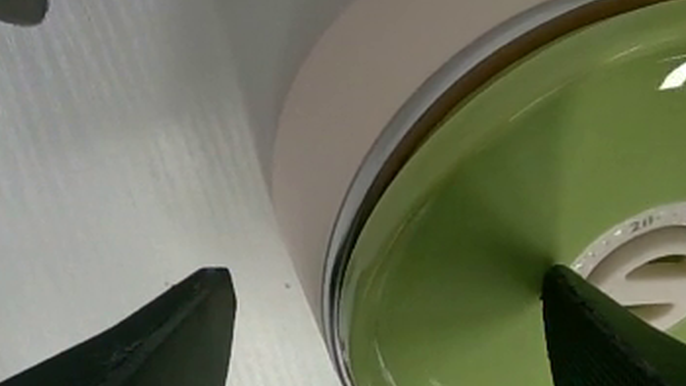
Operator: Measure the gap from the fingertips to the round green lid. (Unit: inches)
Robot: 2.1 inches
